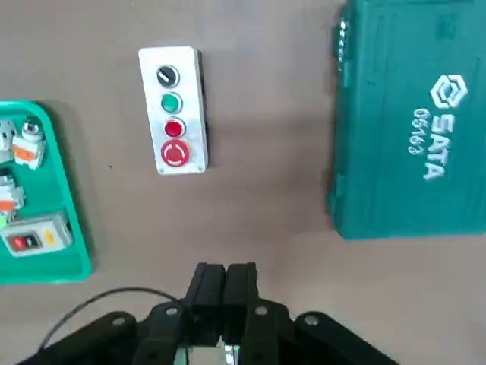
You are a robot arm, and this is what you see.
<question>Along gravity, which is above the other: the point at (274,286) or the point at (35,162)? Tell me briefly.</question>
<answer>It's the point at (35,162).</answer>
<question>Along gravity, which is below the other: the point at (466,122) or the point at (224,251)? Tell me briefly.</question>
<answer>The point at (224,251) is lower.</answer>
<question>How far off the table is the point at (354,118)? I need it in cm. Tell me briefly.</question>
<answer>It's 6.7 centimetres up.</answer>
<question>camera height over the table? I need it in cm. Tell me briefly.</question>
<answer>It's 47.2 centimetres up.</answer>
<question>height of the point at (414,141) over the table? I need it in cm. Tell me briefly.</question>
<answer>It's 7.3 centimetres up.</answer>
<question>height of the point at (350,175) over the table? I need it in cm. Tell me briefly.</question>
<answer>It's 7.2 centimetres up.</answer>
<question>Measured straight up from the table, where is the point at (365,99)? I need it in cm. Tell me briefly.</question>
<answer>Its height is 7.0 centimetres.</answer>
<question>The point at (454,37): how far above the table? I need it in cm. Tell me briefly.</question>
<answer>It's 7.1 centimetres up.</answer>
